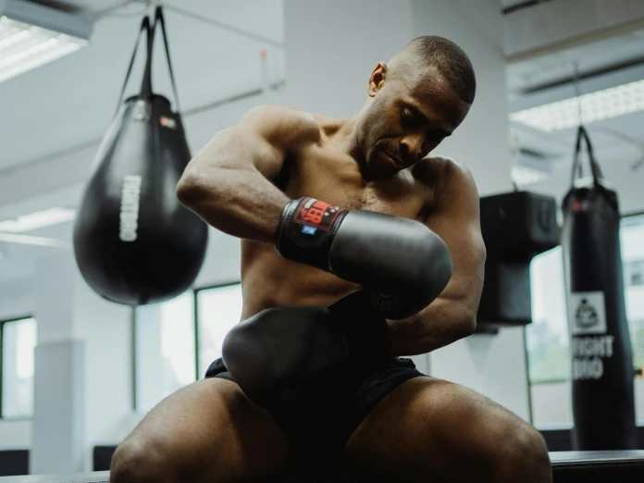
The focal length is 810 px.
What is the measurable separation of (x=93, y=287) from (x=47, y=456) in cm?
639

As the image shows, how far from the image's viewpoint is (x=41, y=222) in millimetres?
8225

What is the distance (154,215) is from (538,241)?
1.47 m

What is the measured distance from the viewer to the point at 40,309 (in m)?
9.23

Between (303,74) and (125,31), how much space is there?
1793 mm

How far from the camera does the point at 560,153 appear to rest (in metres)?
6.92

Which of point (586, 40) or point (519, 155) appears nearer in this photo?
point (586, 40)

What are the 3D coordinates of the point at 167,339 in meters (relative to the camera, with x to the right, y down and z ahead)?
(-1.86, 1.17, 9.78)

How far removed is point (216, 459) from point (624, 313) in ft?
11.9

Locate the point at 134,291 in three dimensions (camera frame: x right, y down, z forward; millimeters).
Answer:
(-679, 179, 2956)

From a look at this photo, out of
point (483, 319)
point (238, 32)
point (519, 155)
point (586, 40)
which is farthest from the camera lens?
point (519, 155)

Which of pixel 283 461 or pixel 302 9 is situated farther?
pixel 302 9

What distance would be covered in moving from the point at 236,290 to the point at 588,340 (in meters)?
5.41

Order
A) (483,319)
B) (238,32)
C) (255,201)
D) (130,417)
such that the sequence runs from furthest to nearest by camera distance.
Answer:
1. (130,417)
2. (238,32)
3. (483,319)
4. (255,201)

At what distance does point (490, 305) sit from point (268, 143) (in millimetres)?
1685

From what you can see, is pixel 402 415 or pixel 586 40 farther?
pixel 586 40

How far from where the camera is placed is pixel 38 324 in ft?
30.1

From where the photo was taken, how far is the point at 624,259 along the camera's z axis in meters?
7.39

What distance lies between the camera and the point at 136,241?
9.48 ft

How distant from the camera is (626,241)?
7.41 m

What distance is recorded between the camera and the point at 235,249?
9.10 meters

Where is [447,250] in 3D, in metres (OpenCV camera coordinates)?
(0.21, 0.02, 1.39)

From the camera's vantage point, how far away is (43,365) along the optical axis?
8.97m
